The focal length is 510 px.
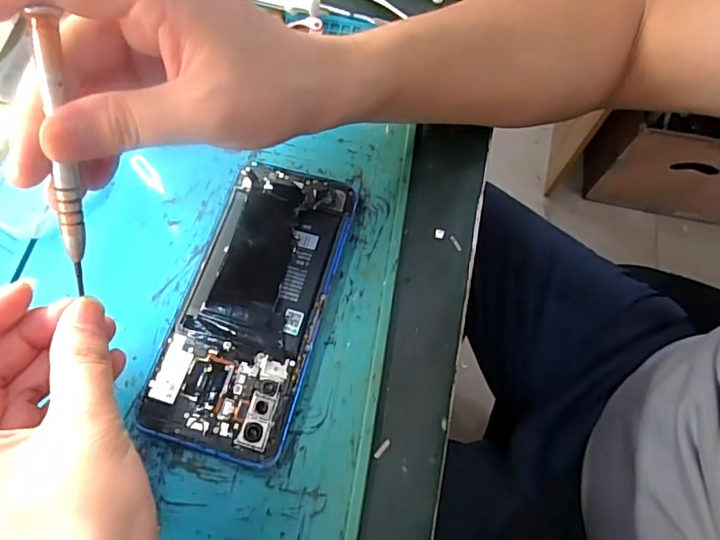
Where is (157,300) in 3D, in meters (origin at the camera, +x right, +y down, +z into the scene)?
(-0.112, 0.017, 0.276)

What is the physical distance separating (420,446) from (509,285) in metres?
0.399

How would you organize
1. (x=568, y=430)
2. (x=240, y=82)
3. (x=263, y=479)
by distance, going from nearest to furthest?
(x=240, y=82)
(x=263, y=479)
(x=568, y=430)

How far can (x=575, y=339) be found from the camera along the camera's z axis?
53.0cm

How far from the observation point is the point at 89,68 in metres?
0.186

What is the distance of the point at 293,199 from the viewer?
29.1 centimetres

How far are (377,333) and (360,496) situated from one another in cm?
7.9

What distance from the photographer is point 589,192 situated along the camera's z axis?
1.183 meters

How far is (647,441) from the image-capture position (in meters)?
0.354

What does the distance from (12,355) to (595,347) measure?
488mm

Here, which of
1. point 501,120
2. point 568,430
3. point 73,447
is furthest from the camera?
point 568,430

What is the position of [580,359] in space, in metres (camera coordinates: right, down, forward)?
(0.210, 0.085, 0.513)

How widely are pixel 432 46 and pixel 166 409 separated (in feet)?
0.716

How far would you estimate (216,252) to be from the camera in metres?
0.281

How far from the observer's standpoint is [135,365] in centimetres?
26.2

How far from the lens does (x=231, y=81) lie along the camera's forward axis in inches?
7.45

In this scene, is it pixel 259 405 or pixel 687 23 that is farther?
pixel 687 23

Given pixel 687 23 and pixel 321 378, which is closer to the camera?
pixel 321 378

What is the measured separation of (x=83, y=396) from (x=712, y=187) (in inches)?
48.24

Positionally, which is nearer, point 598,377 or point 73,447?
point 73,447

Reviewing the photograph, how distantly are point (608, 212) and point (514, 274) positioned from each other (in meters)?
0.710

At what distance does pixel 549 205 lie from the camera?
121.0 cm

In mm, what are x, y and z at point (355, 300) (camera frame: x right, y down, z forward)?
(-3, 16, 282)
